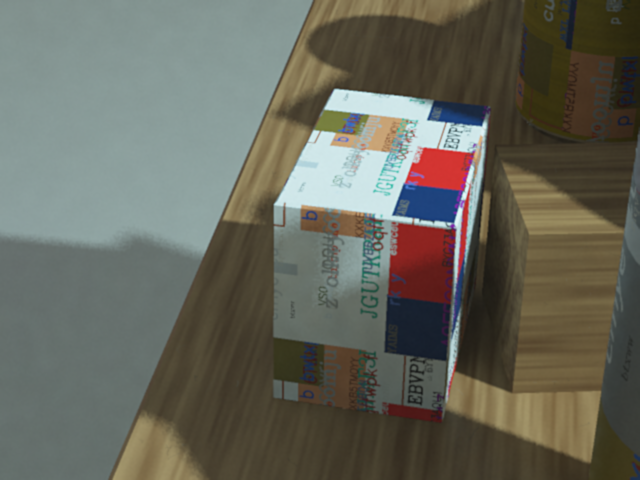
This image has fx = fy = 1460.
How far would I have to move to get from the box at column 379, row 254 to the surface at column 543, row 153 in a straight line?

8.1 centimetres

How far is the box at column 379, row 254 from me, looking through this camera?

40.2 centimetres

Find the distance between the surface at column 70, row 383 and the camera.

180.5 centimetres

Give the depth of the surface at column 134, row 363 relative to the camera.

184.4 centimetres

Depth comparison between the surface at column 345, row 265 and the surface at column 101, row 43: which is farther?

The surface at column 101, row 43

